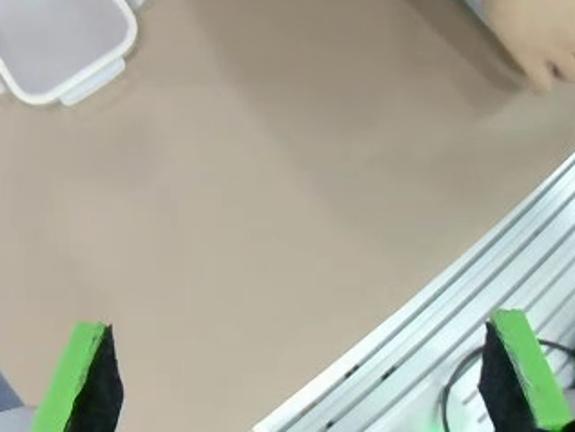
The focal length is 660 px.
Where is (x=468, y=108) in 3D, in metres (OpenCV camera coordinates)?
(0.174, -0.102, 0.608)

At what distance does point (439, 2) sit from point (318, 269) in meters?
0.288

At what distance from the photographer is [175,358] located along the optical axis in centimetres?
55.3

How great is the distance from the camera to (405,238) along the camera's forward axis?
0.588 meters

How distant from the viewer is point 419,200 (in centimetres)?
59.4

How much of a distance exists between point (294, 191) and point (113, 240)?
164mm

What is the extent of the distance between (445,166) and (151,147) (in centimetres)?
26.9

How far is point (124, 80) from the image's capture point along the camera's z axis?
0.566 meters

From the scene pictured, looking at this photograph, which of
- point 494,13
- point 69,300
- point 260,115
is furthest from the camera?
point 260,115

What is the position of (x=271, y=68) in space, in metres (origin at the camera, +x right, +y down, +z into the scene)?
(-0.015, -0.134, 0.585)

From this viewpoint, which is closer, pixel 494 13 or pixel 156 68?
pixel 494 13

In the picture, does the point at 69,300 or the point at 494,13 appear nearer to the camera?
the point at 494,13

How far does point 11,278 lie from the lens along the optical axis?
53.9 centimetres

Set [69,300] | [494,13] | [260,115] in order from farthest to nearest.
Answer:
[260,115] > [69,300] > [494,13]

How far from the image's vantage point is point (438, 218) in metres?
0.594

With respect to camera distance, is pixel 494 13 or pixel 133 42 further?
pixel 133 42

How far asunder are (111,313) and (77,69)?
8.52 inches

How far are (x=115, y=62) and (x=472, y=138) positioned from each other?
0.340m

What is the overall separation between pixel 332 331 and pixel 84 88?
30.7 cm

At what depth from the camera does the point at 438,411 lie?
2.345ft

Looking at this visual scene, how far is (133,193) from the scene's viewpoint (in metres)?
0.559

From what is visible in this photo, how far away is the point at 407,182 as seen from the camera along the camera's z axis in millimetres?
593

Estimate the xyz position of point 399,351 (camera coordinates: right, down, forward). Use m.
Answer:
(0.125, 0.152, 0.720)
